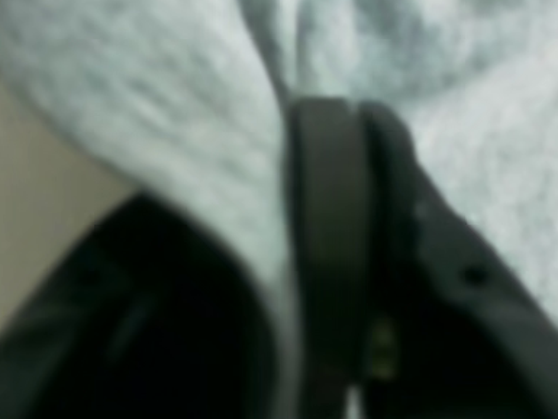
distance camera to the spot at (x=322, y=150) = 3.9 in
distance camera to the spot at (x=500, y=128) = 4.8 in
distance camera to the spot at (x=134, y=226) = 3.8 in
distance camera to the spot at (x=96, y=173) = 4.5 in
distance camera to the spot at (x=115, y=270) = 3.5 in
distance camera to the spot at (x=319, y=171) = 3.9 in
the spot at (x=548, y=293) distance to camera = 4.8 in
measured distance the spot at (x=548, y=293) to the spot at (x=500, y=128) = 1.1 in
